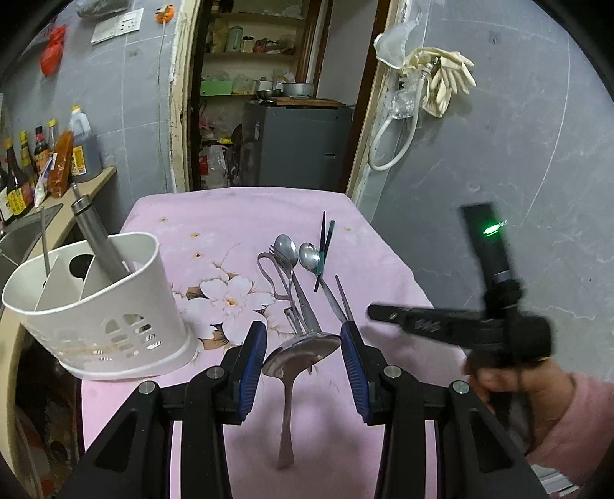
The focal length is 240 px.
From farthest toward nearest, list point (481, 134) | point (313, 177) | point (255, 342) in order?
point (313, 177), point (481, 134), point (255, 342)

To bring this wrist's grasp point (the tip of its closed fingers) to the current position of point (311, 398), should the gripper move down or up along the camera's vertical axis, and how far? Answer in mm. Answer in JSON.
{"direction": "down", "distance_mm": 91}

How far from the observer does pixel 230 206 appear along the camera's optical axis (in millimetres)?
400

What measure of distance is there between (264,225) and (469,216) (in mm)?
312

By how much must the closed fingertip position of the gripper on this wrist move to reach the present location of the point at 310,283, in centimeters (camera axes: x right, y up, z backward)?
(1.0, 1.3, -18.1)

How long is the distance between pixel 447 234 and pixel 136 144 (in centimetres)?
104.9

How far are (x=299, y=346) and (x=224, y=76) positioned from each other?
6.714ft

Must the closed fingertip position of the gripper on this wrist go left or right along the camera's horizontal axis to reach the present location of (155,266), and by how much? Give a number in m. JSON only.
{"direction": "left", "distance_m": 0.098}

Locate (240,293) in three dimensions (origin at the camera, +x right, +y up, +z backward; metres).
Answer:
(-0.078, -0.032, -0.281)

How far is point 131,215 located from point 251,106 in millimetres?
1109

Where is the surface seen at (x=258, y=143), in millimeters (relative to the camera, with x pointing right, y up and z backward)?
(-228, 622, -1057)

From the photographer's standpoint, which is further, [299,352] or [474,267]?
[474,267]

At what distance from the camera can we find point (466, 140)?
1.689 feet

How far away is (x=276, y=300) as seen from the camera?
282 mm

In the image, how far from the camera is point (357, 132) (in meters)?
0.832

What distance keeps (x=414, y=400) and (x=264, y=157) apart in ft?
3.833

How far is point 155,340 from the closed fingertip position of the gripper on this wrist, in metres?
0.130

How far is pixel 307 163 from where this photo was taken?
45.69 inches

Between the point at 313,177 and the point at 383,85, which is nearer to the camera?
the point at 383,85

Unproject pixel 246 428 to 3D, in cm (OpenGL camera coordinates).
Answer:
(-5.1, -14.3, -17.0)

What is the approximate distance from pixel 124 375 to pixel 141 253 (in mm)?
124

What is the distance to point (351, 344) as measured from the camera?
0.327ft

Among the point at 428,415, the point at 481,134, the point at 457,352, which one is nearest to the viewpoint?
the point at 428,415

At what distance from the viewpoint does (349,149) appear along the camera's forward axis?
90.2cm

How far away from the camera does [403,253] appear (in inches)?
35.40

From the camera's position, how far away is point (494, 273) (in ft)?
0.396

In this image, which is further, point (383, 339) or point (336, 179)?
point (336, 179)
